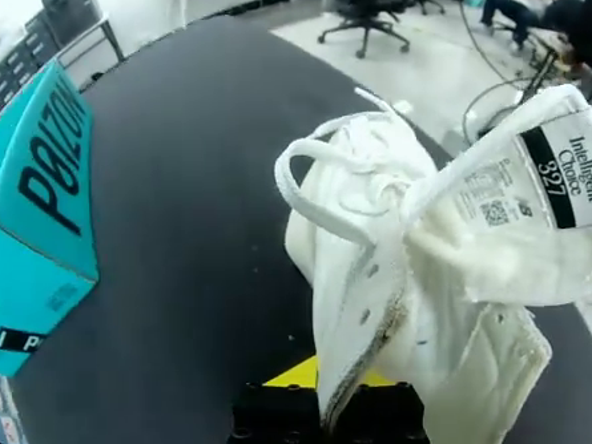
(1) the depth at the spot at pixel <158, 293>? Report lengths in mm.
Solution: Estimated at 237 millimetres.
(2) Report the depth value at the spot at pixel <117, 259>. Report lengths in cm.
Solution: Roughly 26.1 centimetres from the viewpoint.
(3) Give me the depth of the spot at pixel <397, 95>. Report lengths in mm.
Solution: 1480 millimetres, roughly.
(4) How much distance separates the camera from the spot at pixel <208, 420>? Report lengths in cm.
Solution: I'd estimate 18.0 centimetres.
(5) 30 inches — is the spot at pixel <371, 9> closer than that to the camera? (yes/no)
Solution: no
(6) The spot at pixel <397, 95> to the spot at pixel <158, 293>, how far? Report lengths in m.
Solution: Roughly 1.656 metres.
